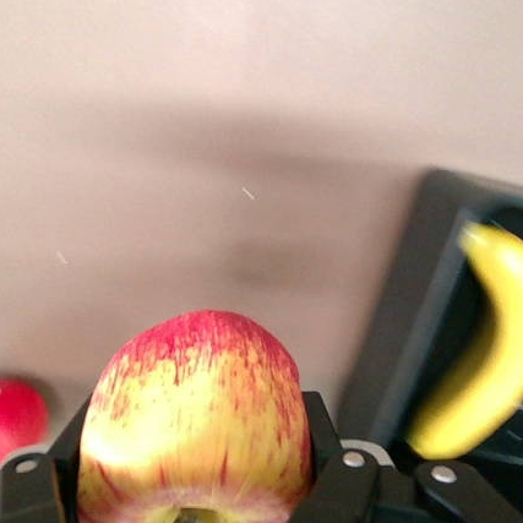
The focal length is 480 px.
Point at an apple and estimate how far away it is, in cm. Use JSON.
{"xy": [197, 434], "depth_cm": 10.7}
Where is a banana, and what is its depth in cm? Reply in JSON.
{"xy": [502, 366], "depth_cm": 31.1}
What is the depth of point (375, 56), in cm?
28.6
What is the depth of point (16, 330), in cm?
36.9
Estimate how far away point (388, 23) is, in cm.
28.0
